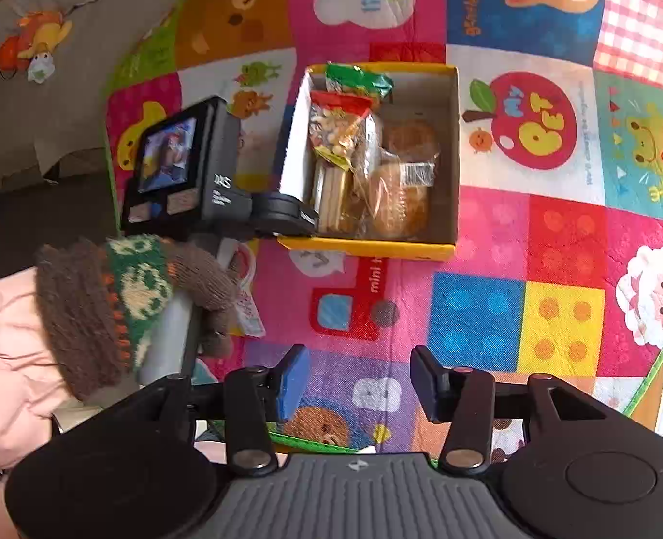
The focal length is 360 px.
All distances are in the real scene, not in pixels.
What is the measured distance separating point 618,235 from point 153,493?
0.436 metres

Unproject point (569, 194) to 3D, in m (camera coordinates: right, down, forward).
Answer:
(0.256, -0.082, 0.324)

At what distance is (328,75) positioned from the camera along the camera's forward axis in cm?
33.8

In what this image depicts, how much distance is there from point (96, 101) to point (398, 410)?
974mm

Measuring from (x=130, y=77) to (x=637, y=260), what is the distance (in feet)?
2.552

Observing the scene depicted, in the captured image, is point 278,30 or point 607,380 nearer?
point 607,380

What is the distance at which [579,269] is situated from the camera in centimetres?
31.5

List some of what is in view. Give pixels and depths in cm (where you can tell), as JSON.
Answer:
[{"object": "cartoon patchwork mat", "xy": [523, 309], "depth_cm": 32.8}, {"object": "small packet", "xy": [338, 128], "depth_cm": 34.2}, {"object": "box", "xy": [368, 247]}]

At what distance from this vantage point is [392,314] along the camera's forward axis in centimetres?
36.3

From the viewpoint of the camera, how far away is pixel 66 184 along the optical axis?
1.226 metres

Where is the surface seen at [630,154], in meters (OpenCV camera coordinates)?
(0.354, -0.139, 0.305)

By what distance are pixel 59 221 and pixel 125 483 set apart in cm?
165.2

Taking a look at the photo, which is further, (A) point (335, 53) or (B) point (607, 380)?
(A) point (335, 53)

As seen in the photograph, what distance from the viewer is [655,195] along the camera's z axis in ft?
0.959

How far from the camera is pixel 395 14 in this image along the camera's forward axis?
13.69 inches

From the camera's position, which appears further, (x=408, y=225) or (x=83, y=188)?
(x=83, y=188)

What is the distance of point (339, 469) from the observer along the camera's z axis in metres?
0.055

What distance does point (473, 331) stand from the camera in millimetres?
340
